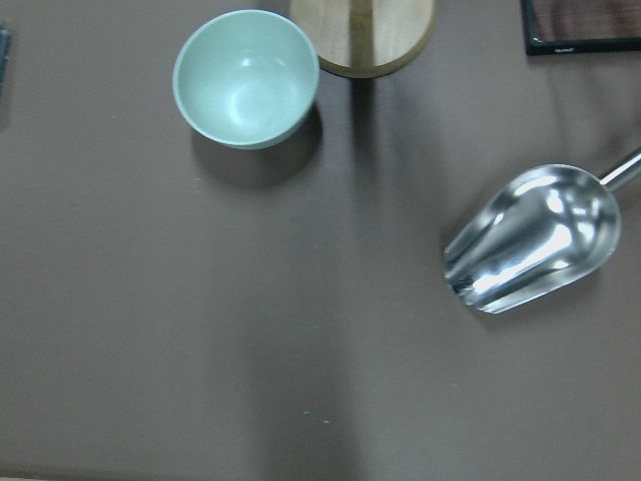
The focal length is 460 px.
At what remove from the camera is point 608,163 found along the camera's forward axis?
434 mm

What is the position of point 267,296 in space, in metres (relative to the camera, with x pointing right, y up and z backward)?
(-0.051, -0.054, -0.439)

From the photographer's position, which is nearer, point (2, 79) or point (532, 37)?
point (532, 37)

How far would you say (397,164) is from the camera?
45.2 centimetres

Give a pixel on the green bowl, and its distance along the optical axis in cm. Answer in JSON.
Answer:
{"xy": [244, 78], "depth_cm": 47.2}

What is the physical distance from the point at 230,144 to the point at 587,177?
307 millimetres

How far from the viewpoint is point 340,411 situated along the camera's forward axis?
0.41m

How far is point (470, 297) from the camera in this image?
0.41 metres

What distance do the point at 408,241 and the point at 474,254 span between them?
61 mm

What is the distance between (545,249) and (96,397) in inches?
17.07

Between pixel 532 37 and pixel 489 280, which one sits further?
pixel 532 37

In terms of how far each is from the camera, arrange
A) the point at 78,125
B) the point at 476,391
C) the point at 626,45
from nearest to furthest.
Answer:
the point at 476,391, the point at 626,45, the point at 78,125

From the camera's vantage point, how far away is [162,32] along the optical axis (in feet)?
1.65

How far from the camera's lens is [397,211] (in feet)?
1.45

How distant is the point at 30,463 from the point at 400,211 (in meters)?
0.42

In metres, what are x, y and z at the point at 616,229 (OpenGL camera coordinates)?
(0.241, 0.007, -0.378)

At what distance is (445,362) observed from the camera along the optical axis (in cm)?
41.4

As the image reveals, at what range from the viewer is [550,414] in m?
0.40
